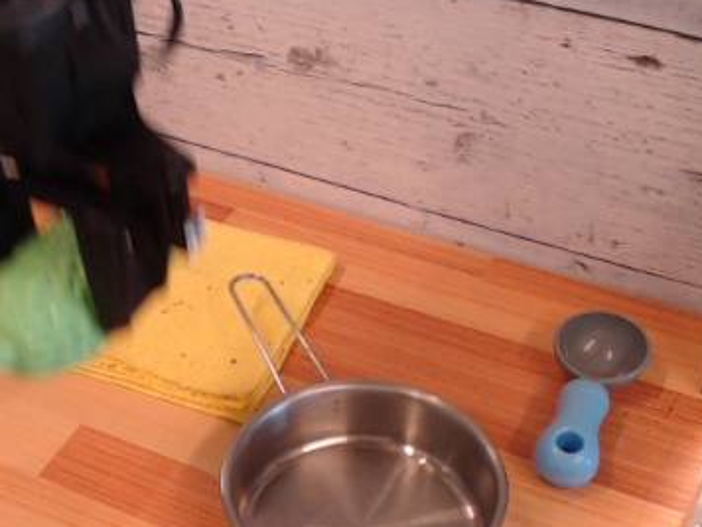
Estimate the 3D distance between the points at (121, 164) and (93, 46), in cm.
3.3
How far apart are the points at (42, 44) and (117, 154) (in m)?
0.035
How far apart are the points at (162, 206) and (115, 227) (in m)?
0.017
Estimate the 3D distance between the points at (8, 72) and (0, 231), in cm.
7.8
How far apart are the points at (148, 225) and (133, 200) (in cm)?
0.8
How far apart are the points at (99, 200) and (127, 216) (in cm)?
1.5
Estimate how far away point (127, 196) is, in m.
0.324
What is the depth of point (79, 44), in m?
0.312
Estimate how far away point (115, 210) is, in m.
0.326
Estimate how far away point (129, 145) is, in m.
0.321
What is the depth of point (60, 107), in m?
0.314
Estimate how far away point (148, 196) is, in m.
0.331
